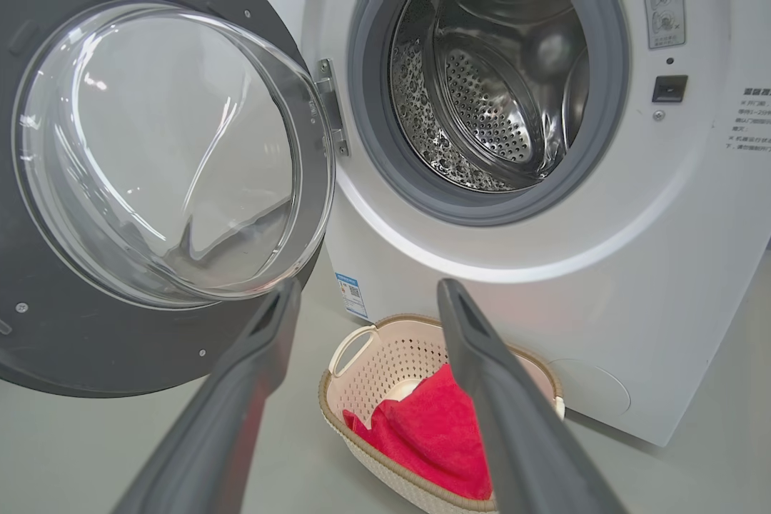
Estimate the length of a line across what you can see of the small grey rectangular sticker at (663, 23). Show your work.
True size ≈ 2.5 cm
Edges: (647, 24), (684, 22)
Apparent size = √((684 − 647)² + (24 − 22)²) = 37 px
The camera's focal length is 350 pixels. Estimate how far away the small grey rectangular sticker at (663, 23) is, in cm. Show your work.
Distance from the camera = focal length × true size / apparent size = 350 × 2.5 / 37 = 23.6 cm
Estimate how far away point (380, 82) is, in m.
0.474
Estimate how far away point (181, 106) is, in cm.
31.7
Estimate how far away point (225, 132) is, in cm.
35.4
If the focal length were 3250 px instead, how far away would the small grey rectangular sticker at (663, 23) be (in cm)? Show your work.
Distance from the camera = focal length × true size / apparent size = 3250 × 2.5 / 37 = 219.6 cm
